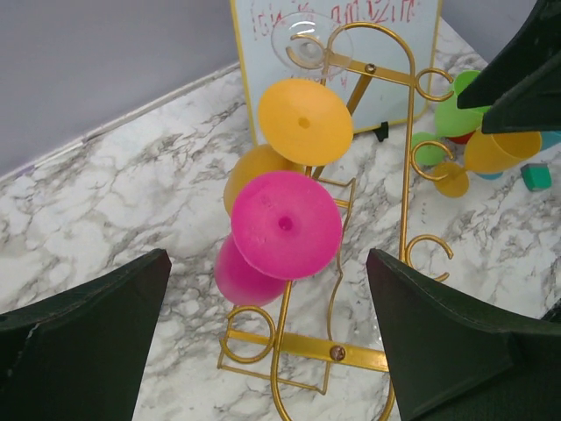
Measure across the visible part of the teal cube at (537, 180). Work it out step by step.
True size ≈ 5.2 cm
Endpoints: (533, 164), (540, 190)
Size in the image = √((540 - 533)² + (190 - 164)²) = 27 px
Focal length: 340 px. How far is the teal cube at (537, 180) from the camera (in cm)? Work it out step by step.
Depth = focal length × true size / size in the image = 340 × 5.2 / 27 = 65.5 cm
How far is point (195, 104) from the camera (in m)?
0.650
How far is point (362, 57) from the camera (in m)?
0.569
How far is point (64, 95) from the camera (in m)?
0.521
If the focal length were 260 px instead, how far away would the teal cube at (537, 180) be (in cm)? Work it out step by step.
Depth = focal length × true size / size in the image = 260 × 5.2 / 27 = 50.1 cm
